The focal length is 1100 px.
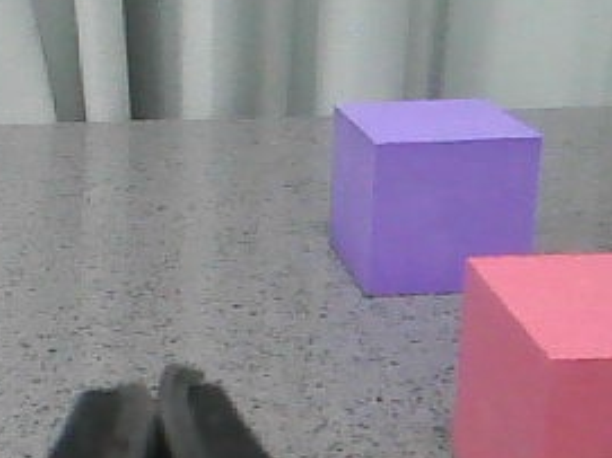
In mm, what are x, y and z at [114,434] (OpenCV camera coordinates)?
(-18, 19, 103)

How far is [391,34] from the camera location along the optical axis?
67.6 cm

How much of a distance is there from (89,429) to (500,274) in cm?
19.9

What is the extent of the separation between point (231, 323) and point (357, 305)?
49 millimetres

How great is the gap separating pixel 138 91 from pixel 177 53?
3.3 cm

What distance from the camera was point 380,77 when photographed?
2.238 ft

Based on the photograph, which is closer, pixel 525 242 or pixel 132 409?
pixel 132 409

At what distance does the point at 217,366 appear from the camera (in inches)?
14.23

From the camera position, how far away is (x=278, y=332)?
38.8cm

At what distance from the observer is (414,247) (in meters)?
0.415

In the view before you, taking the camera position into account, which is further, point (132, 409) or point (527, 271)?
point (527, 271)

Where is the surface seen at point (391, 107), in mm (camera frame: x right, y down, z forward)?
(34, -49, 452)

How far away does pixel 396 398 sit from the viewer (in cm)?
34.7

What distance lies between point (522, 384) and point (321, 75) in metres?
0.445

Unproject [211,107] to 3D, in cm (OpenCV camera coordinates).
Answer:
(-5.7, -7.4, 66.9)

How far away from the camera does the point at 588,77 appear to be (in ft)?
2.310

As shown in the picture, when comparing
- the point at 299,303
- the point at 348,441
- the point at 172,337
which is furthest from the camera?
the point at 299,303

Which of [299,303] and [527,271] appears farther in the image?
[299,303]

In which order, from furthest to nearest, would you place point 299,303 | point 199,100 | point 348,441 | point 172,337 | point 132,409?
point 199,100, point 299,303, point 172,337, point 348,441, point 132,409

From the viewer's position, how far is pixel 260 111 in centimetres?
69.7

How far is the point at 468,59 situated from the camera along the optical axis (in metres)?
0.711

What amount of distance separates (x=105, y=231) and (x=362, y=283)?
0.122 m

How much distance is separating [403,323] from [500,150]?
0.071m
